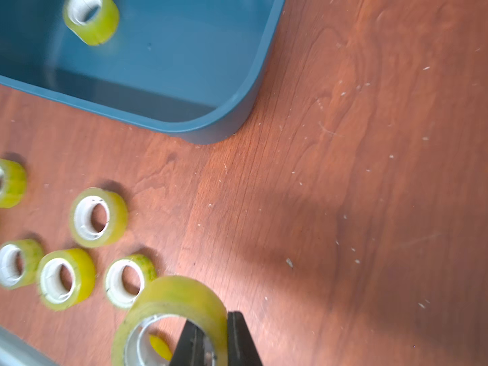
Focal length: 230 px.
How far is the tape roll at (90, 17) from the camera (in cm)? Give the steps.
Real span ≈ 4.8 cm
Edge pixels: (65, 22), (118, 22)
Span in the image = 118 - 65 = 53 px
Distance from the camera = focal length * real span / span in the image = 230 * 4.8 / 53 = 20.8 cm
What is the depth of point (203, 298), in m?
0.083
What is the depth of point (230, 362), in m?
0.074
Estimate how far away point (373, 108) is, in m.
0.167
